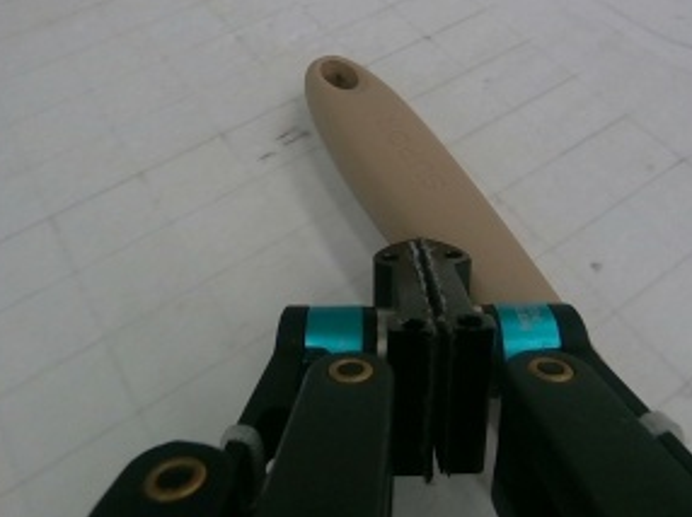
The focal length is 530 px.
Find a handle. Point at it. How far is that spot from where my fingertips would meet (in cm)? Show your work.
Where the fingertips would meet: at (404, 298), depth ~ 11.2 cm
Handle: at (395, 134), depth ~ 10.7 cm
Ahead = object depth - fingertip depth = 10.7 - 11.2 = -0.5 cm
Right of the fingertips ~ -0.2 cm
Down from the fingertips ~ -3.4 cm
Total distance = sqrt(ahead**2 + right**2 + down**2) = sqrt((-0.5)**2 + (-0.2)**2 + (-3.4)**2) = 3.4 cm
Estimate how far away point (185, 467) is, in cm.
5.5
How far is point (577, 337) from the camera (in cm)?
7.5
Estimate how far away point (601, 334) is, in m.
0.111
